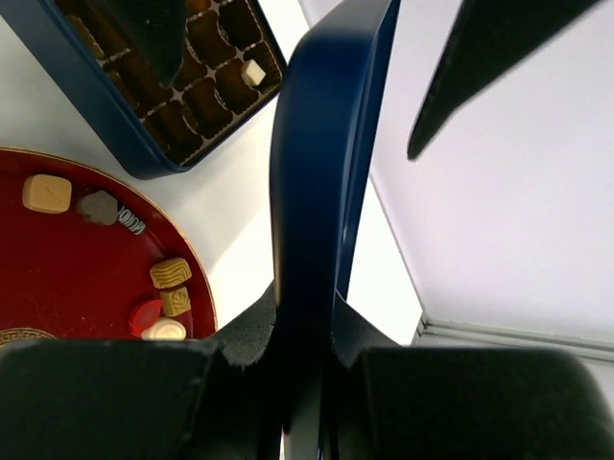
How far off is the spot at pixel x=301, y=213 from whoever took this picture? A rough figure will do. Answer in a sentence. Along the camera's viewing axis, the spot at pixel x=301, y=213 is 6 centimeters out.
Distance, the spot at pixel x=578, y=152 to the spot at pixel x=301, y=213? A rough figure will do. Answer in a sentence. The spot at pixel x=301, y=213 lies at a distance from the spot at pixel x=578, y=152 of about 55 centimeters.
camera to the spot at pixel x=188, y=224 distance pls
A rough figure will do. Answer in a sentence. In this image, the depth of the spot at pixel x=188, y=224 is roughly 36 centimeters.
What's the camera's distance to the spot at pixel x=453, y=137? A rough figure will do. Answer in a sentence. The depth of the spot at pixel x=453, y=137 is 54 centimeters.
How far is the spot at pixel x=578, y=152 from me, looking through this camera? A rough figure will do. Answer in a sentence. Relative to the camera, the spot at pixel x=578, y=152 sits at a depth of 48 centimeters.
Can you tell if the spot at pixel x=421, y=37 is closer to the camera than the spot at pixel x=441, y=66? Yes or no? no
